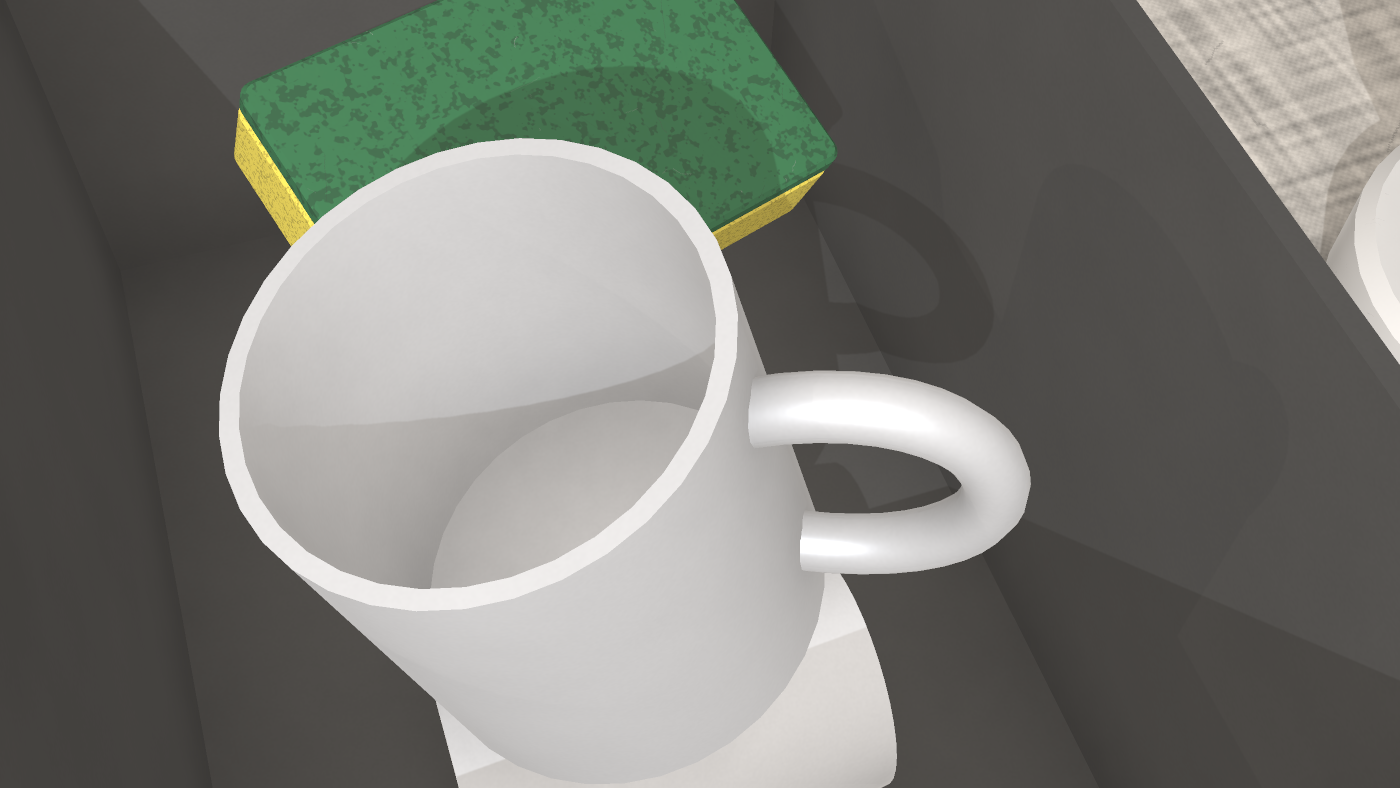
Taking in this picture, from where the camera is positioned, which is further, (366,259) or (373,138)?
(373,138)

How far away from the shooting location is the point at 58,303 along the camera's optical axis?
0.331 meters

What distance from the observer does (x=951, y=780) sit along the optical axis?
1.213 ft

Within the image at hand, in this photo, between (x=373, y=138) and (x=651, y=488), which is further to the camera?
(x=373, y=138)

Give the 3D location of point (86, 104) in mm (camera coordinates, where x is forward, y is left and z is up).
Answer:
(400, 152, 72)

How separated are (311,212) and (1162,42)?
15.8 centimetres

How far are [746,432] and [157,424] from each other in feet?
0.814

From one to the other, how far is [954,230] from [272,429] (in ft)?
0.601

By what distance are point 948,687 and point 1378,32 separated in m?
0.283

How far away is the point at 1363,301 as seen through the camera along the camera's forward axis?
0.422 meters

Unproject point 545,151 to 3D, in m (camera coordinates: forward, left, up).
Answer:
(0.237, 0.023, 0.036)

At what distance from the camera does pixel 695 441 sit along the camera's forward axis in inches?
8.17

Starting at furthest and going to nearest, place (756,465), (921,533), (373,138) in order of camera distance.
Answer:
(373,138) > (921,533) > (756,465)

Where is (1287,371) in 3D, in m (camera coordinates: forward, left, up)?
(0.252, -0.092, 0.004)

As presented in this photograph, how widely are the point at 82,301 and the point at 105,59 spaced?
0.217ft

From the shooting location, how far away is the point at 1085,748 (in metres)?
0.371

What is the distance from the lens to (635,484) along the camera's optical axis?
11.56 inches

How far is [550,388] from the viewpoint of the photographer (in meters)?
0.295

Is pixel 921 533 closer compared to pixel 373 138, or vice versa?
pixel 921 533

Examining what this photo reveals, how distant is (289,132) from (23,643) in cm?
12.1

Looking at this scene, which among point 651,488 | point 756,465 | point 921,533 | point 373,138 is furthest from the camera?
point 373,138

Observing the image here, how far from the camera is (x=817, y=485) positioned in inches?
16.31

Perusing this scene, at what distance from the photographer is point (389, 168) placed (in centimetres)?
31.3
